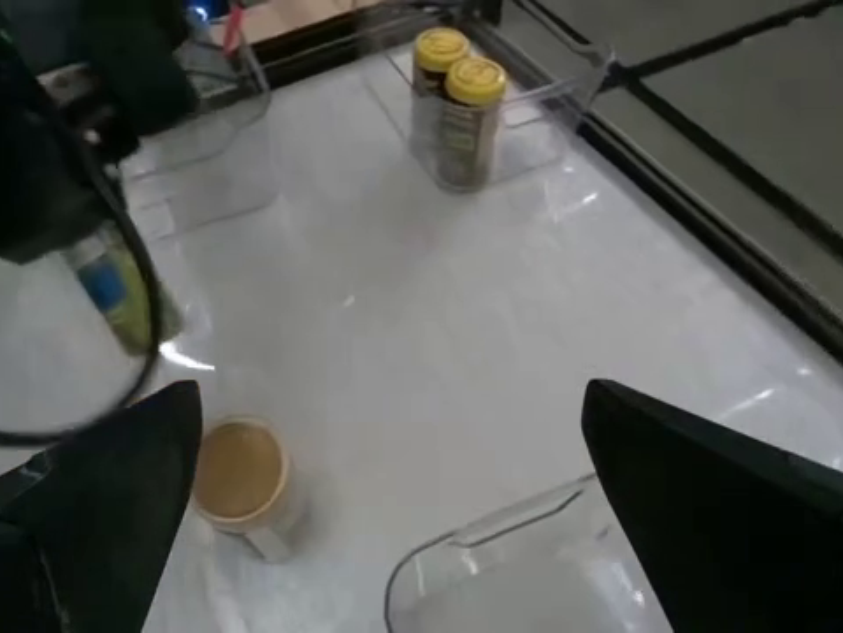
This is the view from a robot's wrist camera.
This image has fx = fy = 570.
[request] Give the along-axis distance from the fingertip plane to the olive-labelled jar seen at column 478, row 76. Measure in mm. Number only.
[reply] 413
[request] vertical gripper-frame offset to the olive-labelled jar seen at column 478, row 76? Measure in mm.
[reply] 76 up
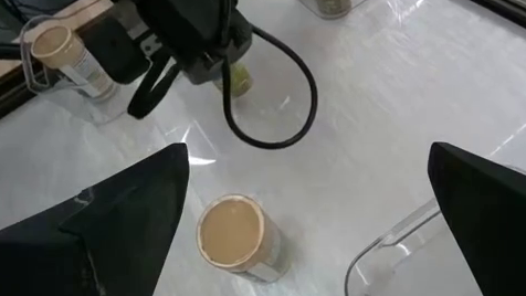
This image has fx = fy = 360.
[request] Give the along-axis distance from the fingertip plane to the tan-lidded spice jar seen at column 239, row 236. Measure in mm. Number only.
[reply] 137
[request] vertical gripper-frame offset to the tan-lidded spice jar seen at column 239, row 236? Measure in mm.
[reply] 148 down
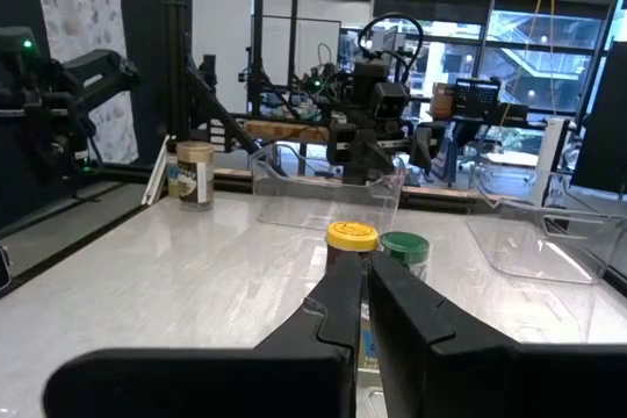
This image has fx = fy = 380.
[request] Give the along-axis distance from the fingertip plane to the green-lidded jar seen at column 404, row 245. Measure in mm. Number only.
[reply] 199
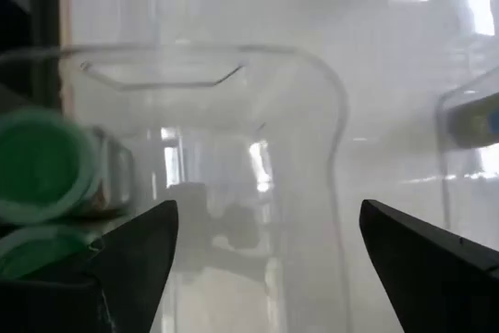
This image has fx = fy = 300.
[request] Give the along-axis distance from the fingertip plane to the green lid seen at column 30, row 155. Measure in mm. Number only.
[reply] 10
